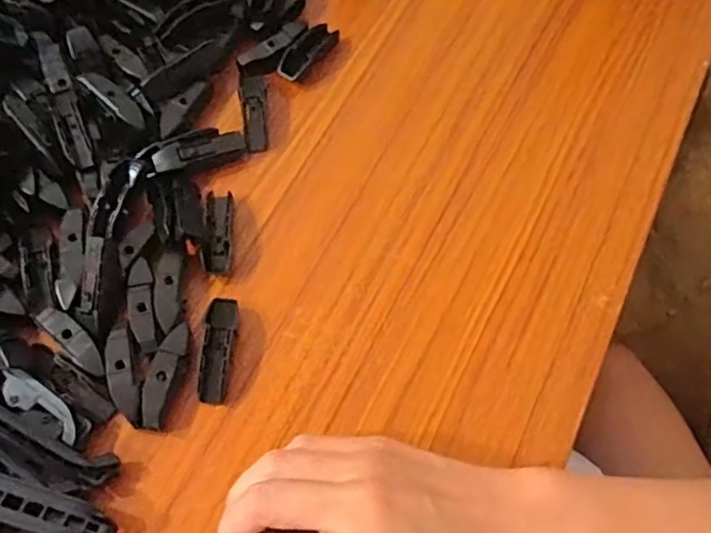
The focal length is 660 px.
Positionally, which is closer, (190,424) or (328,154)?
(190,424)

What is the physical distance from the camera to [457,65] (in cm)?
43.4

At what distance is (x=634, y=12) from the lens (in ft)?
1.518

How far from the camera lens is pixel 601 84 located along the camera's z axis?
0.433 metres

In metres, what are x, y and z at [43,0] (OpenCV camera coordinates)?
(-0.192, -0.164, 0.392)

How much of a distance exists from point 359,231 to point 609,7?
0.249 m

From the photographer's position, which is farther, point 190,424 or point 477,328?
point 477,328

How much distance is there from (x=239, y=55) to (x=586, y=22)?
23.5 centimetres

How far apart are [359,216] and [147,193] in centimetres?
11.9

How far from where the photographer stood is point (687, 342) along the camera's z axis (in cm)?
54.7

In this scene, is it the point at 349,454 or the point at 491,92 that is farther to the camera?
the point at 491,92

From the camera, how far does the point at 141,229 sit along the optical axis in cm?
34.4

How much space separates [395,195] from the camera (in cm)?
38.4

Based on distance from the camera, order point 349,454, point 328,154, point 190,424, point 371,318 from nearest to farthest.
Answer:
point 349,454 → point 190,424 → point 371,318 → point 328,154

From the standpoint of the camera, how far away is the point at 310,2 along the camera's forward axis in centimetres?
45.2

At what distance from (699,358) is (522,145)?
10.41 inches

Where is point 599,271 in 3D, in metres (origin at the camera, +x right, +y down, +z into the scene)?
(0.134, 0.003, 0.372)

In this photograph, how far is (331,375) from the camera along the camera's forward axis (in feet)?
1.096

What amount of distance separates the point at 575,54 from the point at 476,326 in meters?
0.208

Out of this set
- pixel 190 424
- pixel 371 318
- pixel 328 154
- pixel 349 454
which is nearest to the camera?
pixel 349 454

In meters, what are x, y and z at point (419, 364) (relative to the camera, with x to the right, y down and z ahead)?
(0.033, 0.051, 0.342)

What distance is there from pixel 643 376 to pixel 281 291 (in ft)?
0.968

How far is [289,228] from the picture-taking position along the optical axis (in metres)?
0.371
